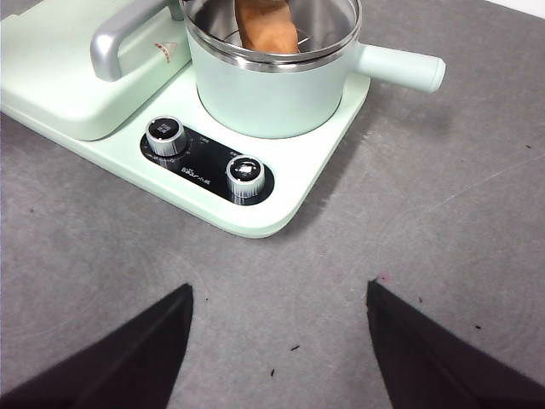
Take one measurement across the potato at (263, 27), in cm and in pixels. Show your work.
True size ≈ 5.2 cm
Opposite edges: (238, 27), (295, 27)
Apparent size = 295 - 238 = 57 px
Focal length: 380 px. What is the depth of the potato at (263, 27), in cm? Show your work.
Depth = focal length * true size / apparent size = 380 * 5.2 / 57 = 34.7 cm
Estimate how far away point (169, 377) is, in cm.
10.3
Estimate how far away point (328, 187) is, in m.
0.413
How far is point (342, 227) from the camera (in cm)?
38.8
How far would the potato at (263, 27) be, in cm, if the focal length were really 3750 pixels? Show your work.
Depth = focal length * true size / apparent size = 3750 * 5.2 / 57 = 342.1 cm
